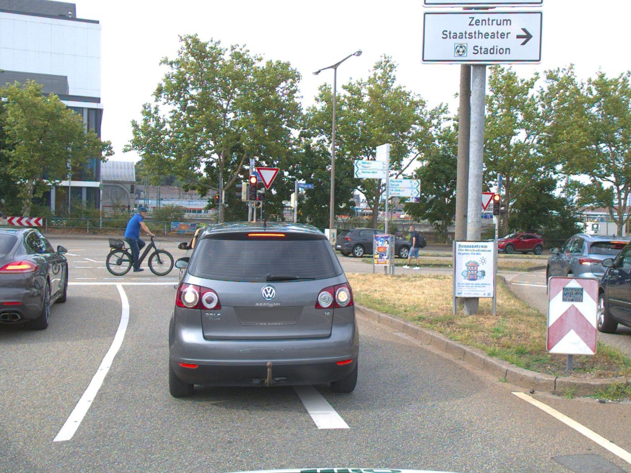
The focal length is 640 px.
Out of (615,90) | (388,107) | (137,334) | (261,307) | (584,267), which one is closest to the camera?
(261,307)

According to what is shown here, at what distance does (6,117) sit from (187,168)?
11.6m

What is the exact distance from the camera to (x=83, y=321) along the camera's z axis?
9896mm

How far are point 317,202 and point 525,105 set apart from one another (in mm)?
18148

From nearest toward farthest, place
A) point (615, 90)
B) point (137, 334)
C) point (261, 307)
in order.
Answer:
1. point (261, 307)
2. point (137, 334)
3. point (615, 90)

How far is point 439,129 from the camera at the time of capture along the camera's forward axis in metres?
49.3

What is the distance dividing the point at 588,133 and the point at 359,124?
1757 centimetres

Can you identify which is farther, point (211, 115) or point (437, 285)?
point (211, 115)

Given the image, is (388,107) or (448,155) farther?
(448,155)

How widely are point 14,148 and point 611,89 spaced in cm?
4548

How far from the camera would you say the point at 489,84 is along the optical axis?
1022cm

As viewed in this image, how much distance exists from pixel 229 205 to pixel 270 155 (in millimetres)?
5414

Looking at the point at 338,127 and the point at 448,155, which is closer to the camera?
the point at 338,127

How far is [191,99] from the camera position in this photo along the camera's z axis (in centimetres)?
4346

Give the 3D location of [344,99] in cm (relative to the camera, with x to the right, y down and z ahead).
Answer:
(211, -951, 4634)

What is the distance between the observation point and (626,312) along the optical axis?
30.5ft

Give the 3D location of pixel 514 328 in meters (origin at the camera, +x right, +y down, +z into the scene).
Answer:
(2.65, 1.17, 8.51)

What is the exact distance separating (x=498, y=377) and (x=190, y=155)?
3824 cm

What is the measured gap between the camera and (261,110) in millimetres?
42249

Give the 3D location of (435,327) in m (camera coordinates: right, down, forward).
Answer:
(1.69, 1.22, 8.93)

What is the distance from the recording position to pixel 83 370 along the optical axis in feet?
22.0

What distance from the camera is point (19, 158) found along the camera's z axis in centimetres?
3916

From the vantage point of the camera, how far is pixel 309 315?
212 inches
